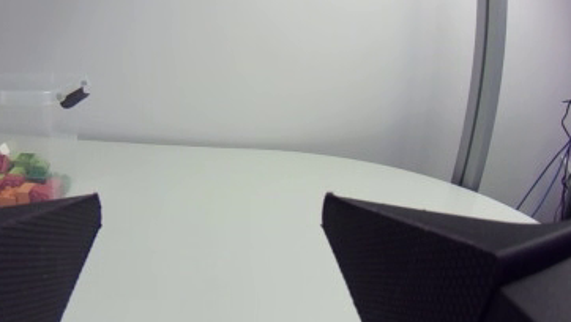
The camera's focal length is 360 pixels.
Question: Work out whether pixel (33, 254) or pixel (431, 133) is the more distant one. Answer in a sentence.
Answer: Pixel (431, 133) is the more distant one.

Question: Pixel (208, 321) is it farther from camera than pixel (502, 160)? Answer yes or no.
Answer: no

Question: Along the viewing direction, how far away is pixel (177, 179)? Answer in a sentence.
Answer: That's 60.5cm.

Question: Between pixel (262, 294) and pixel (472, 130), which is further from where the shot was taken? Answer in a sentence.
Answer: It would be pixel (472, 130).

